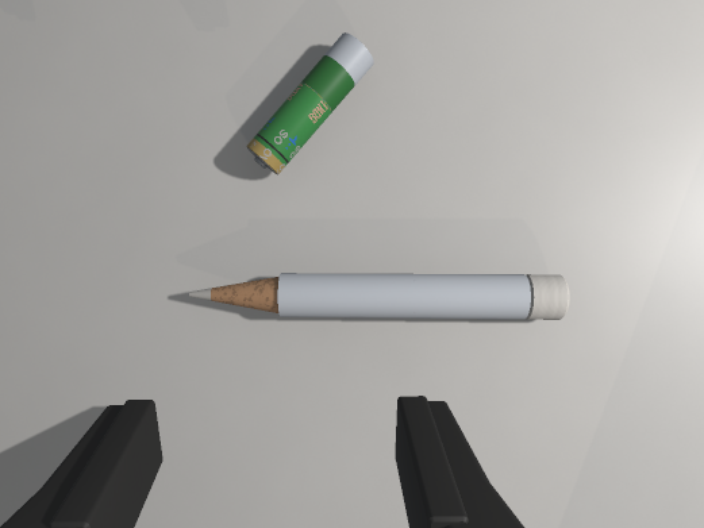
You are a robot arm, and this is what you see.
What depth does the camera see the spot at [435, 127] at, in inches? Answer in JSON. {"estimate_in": 7.5}
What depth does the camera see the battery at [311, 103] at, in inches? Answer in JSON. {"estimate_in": 7.0}
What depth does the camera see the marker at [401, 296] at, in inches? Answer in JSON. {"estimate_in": 6.9}
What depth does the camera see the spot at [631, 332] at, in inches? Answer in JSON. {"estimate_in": 7.4}
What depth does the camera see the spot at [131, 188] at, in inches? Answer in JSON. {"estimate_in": 7.5}
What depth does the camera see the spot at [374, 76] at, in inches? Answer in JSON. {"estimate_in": 7.5}
